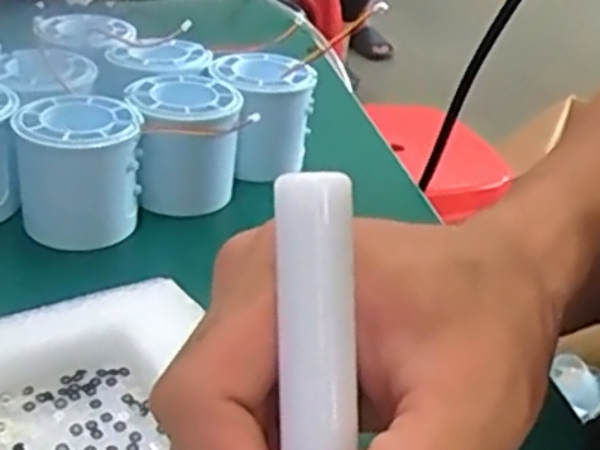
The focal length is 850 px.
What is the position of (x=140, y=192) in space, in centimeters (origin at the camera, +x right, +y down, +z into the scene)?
(-7.2, -1.5, 37.7)

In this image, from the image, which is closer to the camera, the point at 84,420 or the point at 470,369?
the point at 470,369

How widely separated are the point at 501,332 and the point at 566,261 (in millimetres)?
56

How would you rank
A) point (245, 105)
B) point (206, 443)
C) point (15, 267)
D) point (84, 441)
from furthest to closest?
1. point (245, 105)
2. point (15, 267)
3. point (84, 441)
4. point (206, 443)

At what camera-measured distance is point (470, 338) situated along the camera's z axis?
18.2 cm

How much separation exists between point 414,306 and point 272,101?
24.1 cm

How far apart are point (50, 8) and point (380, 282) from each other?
530mm

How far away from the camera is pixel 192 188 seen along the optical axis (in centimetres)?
39.6

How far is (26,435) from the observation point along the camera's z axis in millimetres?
248

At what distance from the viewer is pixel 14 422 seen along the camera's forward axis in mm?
251

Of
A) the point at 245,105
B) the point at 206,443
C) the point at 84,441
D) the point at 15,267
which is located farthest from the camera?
the point at 245,105

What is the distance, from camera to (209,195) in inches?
15.86

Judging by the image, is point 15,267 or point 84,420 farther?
point 15,267

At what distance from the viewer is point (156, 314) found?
0.920ft

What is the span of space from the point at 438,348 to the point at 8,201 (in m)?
0.252

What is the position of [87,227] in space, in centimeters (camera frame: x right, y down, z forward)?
(-9.3, 0.1, 36.5)

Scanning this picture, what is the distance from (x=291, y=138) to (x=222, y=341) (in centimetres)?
26.7

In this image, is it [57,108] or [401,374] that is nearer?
[401,374]

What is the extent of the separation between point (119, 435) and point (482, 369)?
0.409ft

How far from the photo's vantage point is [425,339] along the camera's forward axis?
0.182 m

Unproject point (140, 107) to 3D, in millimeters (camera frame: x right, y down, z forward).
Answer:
(-72, -53, 378)

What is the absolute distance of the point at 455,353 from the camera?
0.586 ft

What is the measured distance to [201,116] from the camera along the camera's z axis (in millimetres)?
378
